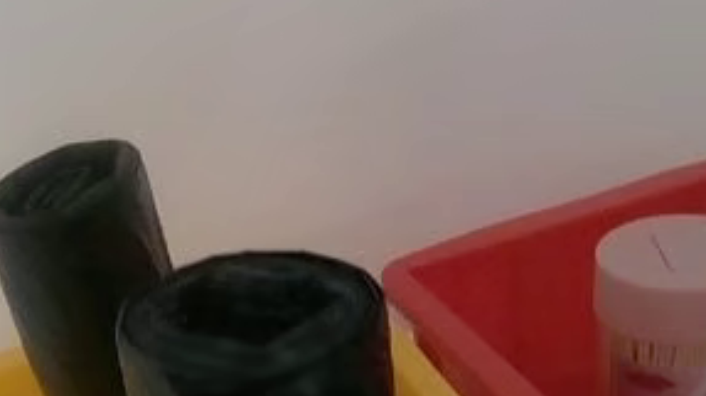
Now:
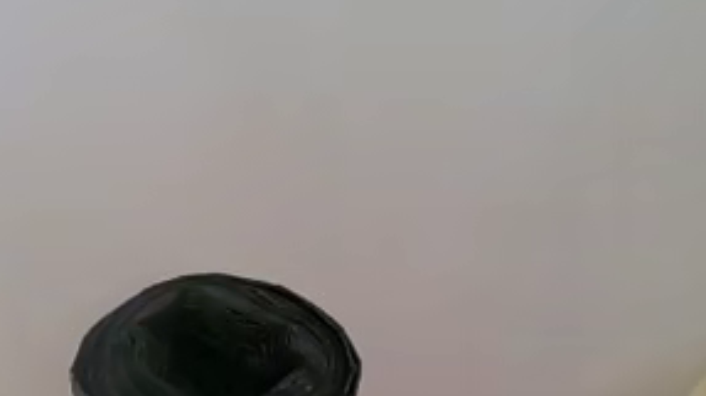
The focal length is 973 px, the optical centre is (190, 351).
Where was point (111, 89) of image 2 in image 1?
out of view
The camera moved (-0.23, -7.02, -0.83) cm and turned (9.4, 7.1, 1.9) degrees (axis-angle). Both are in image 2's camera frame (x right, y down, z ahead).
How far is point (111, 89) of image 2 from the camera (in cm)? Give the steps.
Same point in image 1: out of view, so can't triangulate
Depth ~ 37.4 cm
